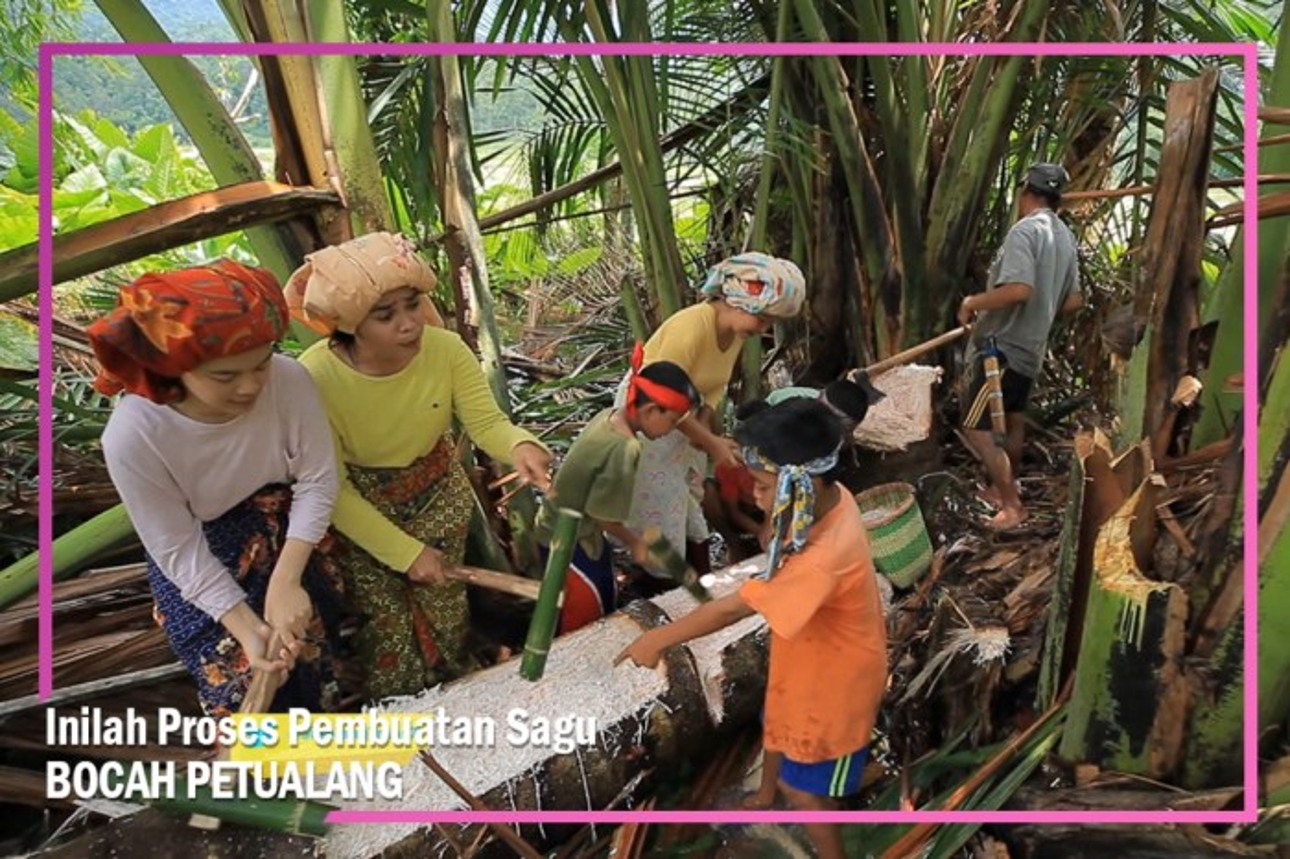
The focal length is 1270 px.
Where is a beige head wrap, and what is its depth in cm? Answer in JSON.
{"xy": [356, 281], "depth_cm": 207.3}
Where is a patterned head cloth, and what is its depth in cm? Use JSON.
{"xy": [185, 327], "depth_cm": 180.4}
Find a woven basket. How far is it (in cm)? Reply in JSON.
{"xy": [896, 531], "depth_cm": 282.4}
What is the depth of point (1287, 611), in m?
1.757
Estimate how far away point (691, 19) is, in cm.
370.0
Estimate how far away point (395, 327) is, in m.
2.138
